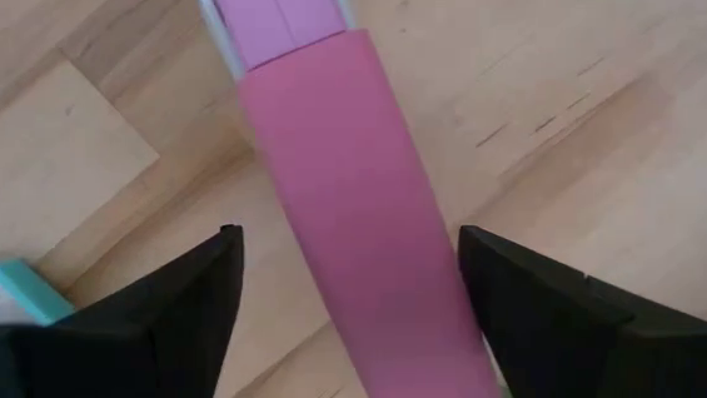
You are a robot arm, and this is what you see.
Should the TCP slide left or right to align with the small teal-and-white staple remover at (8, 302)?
I'm going with left.
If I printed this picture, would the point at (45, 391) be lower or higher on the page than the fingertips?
The point at (45, 391) is lower in the picture.
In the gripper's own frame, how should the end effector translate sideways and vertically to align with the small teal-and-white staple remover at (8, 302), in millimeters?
It's 112 mm left and 28 mm down.
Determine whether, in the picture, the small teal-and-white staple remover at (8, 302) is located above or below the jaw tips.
In the picture, the small teal-and-white staple remover at (8, 302) is below the jaw tips.
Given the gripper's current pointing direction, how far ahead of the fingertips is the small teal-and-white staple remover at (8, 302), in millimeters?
13 mm forward.
